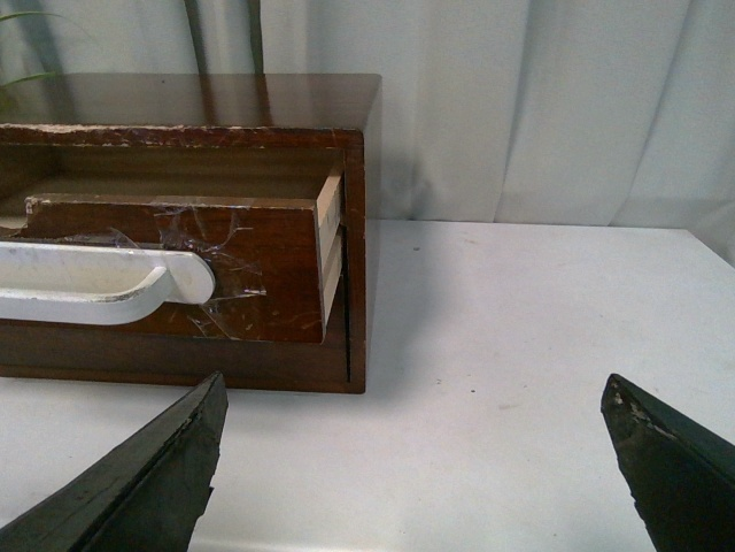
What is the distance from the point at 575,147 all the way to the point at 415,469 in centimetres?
46.8

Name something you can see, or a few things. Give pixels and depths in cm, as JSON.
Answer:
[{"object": "white table", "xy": [517, 346], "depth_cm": 42.8}, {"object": "pulled-out drawer", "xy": [254, 270], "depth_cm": 21.8}]

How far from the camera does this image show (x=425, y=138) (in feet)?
1.938

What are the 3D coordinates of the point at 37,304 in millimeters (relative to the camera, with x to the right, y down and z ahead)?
(-145, 10, 199)

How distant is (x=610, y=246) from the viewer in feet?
1.949

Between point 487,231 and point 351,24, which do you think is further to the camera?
point 487,231

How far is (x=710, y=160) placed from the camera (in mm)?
580

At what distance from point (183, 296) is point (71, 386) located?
23.5 centimetres

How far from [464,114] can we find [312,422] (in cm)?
41.6

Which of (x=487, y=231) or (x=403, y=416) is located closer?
(x=403, y=416)

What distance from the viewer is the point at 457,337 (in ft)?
1.442

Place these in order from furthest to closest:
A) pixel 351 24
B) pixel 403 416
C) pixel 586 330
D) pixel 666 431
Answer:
pixel 351 24, pixel 586 330, pixel 403 416, pixel 666 431

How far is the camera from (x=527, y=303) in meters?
0.490

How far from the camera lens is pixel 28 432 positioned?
34.1 centimetres

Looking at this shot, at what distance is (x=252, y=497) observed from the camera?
296 mm

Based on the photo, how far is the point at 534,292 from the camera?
507 mm

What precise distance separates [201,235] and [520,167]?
1.643 feet

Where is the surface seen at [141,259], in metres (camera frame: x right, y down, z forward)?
(-0.107, -0.010, 0.215)
